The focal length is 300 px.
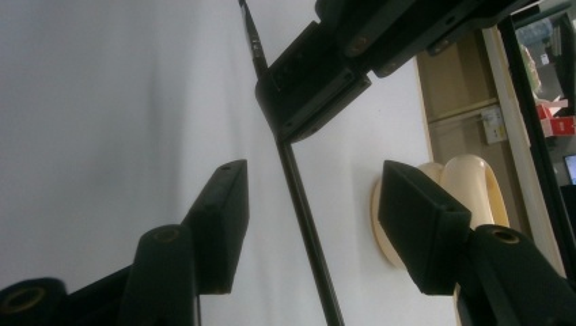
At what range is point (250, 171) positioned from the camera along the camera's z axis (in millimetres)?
187

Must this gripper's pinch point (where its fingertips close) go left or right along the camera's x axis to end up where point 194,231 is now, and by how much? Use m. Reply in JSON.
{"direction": "left", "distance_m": 0.030}

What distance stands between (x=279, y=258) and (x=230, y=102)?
10.4 cm

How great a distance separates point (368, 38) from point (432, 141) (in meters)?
1.406

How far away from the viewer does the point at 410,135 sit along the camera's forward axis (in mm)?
431

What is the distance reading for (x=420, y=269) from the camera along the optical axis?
0.259 ft

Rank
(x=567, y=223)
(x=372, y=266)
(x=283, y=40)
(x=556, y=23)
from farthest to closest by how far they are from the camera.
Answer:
(x=556, y=23)
(x=567, y=223)
(x=372, y=266)
(x=283, y=40)

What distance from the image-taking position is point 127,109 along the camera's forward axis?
0.138 metres

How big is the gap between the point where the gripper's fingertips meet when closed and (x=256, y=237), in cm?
8.2

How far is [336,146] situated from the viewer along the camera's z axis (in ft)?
0.885

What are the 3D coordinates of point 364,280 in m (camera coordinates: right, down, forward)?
(0.069, 0.104, 0.261)

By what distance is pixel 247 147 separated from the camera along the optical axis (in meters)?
0.190

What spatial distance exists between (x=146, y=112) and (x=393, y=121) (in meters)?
0.322

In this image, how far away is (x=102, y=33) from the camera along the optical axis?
0.136 m

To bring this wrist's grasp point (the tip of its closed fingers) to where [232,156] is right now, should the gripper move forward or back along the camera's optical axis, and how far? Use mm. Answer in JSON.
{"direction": "forward", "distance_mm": 67}

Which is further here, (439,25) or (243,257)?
(243,257)

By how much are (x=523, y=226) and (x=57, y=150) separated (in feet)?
4.341

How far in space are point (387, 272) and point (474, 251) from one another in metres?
0.253

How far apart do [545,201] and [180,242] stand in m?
1.259

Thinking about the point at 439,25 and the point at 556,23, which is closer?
the point at 439,25

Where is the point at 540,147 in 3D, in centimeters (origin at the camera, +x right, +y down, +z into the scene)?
(72.0, -4.4, 83.5)

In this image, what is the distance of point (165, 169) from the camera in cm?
14.6

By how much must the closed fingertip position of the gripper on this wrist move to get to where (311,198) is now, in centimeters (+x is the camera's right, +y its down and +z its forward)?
(1.0, 2.1, 11.5)

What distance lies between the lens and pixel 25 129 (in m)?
0.109

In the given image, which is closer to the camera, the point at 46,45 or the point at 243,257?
the point at 46,45

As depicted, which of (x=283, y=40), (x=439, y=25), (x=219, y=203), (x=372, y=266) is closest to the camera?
(x=219, y=203)

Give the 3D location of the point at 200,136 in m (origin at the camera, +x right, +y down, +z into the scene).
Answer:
(-0.048, -0.015, 0.165)
